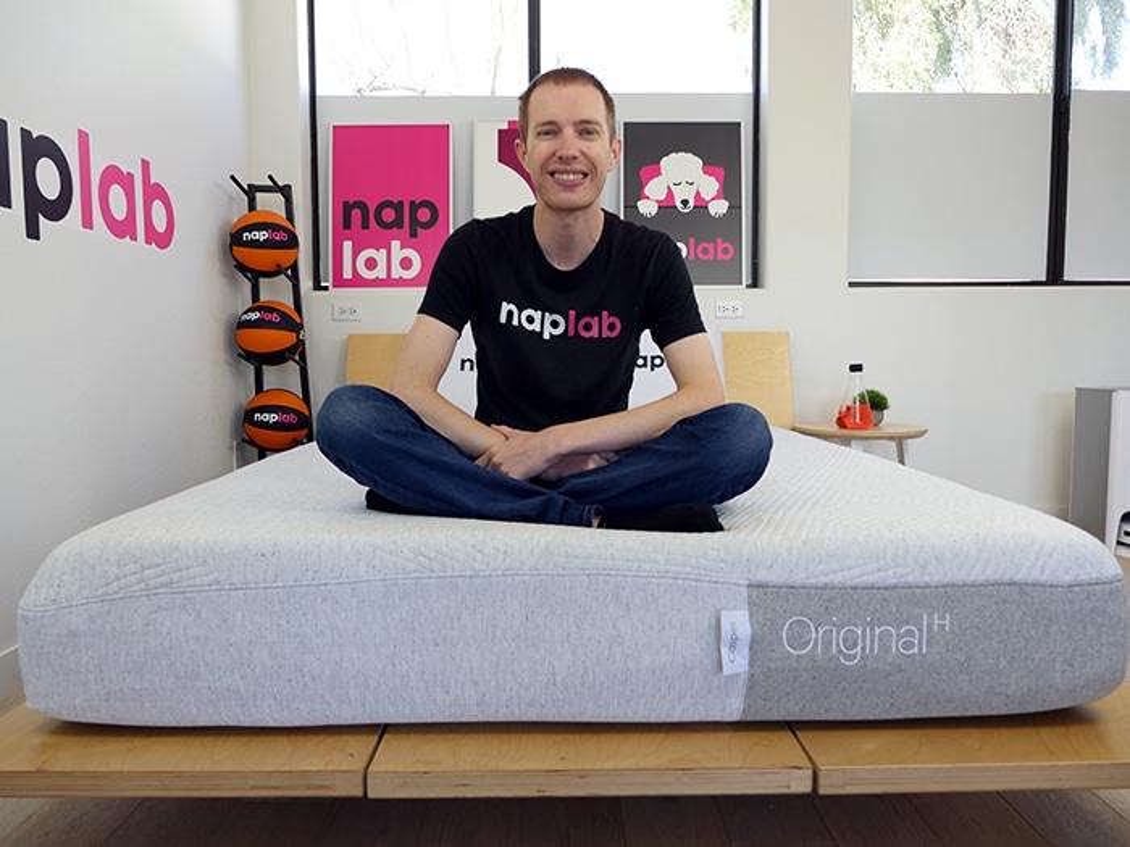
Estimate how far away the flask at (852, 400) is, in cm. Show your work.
Edges: (854, 362), (854, 430)
Real span ≈ 24.7 cm
Apparent span = 430 − 362 = 68 px
Focal length ≈ 780 px
Distance = focal length × real span / apparent span = 780 × 24.7 / 68 = 283.3 cm
